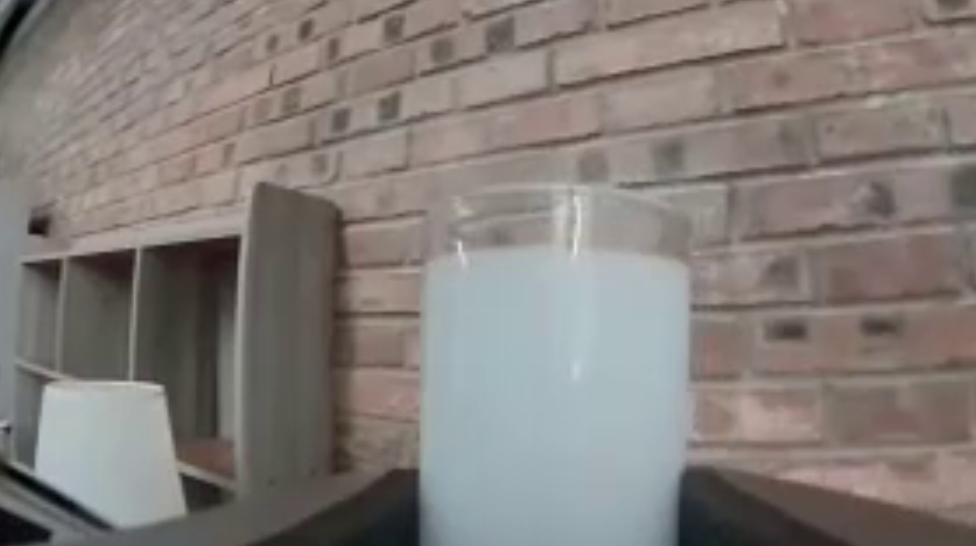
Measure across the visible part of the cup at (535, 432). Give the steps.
Real size ≈ 4.9 cm
Edges: (421, 430), (687, 436)
Size in the image = √((687 - 421)² + (436 - 430)²) = 266 px
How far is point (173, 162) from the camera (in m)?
0.91
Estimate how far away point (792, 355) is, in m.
0.42
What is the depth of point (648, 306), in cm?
9.2
